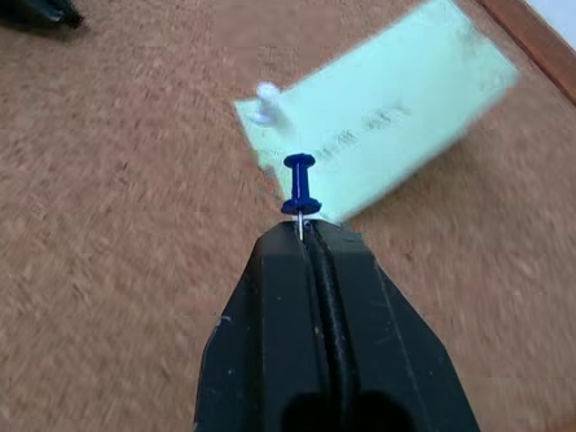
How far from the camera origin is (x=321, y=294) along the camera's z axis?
0.08m

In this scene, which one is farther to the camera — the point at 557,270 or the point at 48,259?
the point at 557,270

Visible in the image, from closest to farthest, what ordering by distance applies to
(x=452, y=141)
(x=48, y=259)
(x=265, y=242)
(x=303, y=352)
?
1. (x=303, y=352)
2. (x=265, y=242)
3. (x=48, y=259)
4. (x=452, y=141)

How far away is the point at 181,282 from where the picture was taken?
0.14m

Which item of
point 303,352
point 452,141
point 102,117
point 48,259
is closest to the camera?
point 303,352

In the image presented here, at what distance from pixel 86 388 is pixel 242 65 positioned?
0.11 m

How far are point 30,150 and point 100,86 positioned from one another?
3.1cm

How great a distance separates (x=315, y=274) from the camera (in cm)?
8.1

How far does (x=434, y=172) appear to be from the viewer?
0.17 m

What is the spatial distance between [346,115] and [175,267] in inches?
2.90

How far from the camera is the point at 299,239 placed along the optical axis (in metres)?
0.09

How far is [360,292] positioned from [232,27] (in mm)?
134

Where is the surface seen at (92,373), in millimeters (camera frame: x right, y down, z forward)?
(-48, 38, 122)

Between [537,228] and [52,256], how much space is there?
14.5 cm

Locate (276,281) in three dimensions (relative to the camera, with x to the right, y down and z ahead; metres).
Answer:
(-0.002, 0.009, 0.074)

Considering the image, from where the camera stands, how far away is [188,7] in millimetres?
178

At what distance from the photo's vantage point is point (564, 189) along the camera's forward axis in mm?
173

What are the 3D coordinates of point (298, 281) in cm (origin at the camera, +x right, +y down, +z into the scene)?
(0.1, 0.9, 7.4)

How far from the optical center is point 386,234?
0.504 feet

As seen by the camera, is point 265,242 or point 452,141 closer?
point 265,242

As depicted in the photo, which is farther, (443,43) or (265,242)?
(443,43)

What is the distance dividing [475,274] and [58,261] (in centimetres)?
11.8

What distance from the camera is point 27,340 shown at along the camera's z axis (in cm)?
12.2
